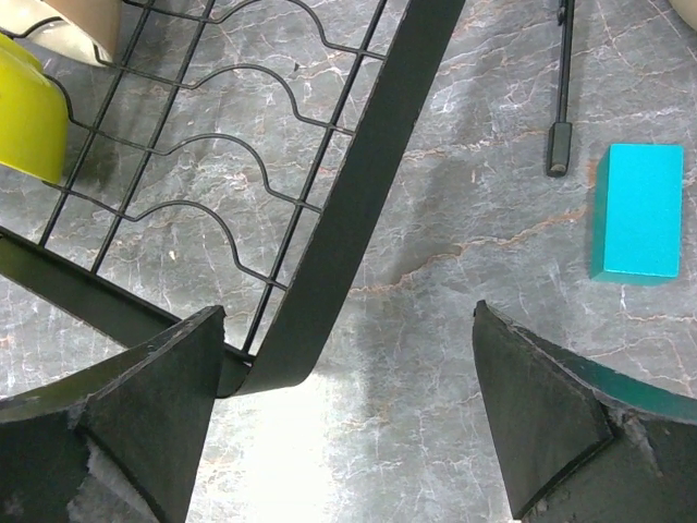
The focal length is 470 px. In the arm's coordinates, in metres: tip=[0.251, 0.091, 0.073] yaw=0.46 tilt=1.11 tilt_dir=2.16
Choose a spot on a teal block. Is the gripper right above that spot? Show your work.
Teal block: at (638, 171)
Spot straight below the gripper: (387, 329)
Offset right in the picture: about 0.100 m
Offset up in the picture: about 0.054 m
Picture right, in the arm's axes = (cos(yaw), sin(yaw)) = (cos(0.46), sin(0.46)) = (0.896, 0.444)
Picture up, in the arm's axes = (-sin(yaw), cos(yaw)) = (-0.444, 0.896)
Move = offset right * picture right + offset up * picture up = 0.100 * (0.896, 0.444) + 0.054 * (-0.444, 0.896) = (0.066, 0.093) m
Target = tip + move = (0.251, 0.091) + (0.066, 0.093) = (0.317, 0.184) m
Distance to move = sqrt(0.066^2 + 0.093^2) = 0.114 m
Lined up (within 0.02 m)? 0.114 >= 0.02, so no
